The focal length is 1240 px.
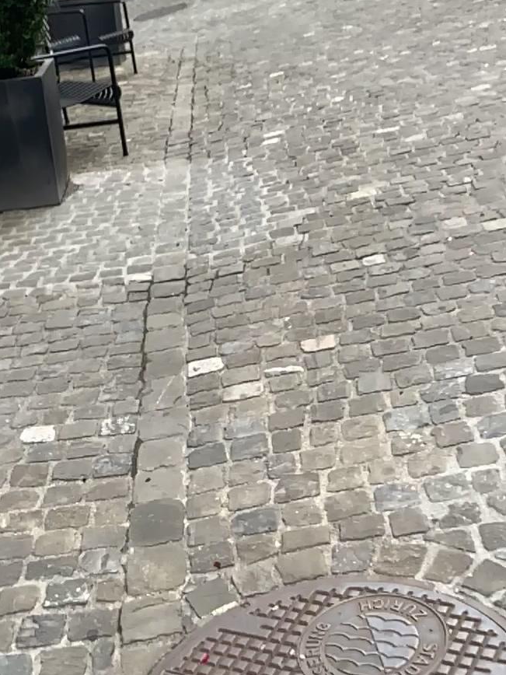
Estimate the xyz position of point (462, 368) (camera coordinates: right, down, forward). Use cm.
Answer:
(52, 7, 315)

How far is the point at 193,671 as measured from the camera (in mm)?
2334

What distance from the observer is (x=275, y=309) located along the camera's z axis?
3.79 meters

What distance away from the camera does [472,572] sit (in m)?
2.40

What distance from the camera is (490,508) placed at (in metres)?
2.57

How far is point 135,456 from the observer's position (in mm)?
3085

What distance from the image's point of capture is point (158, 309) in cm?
397

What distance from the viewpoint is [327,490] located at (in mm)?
2767

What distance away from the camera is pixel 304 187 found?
4.89 meters

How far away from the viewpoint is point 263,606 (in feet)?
8.02
